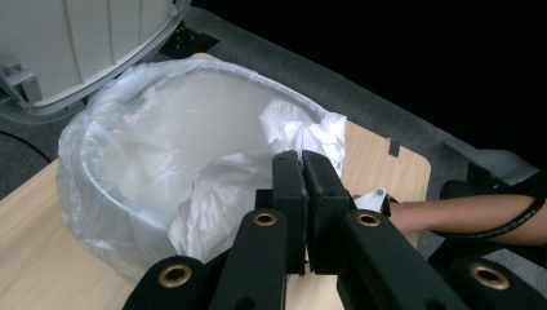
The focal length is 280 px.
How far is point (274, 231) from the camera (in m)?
0.07
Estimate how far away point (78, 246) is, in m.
0.39
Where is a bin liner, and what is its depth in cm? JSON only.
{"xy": [176, 137], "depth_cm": 32.8}
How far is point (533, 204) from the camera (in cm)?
42.6
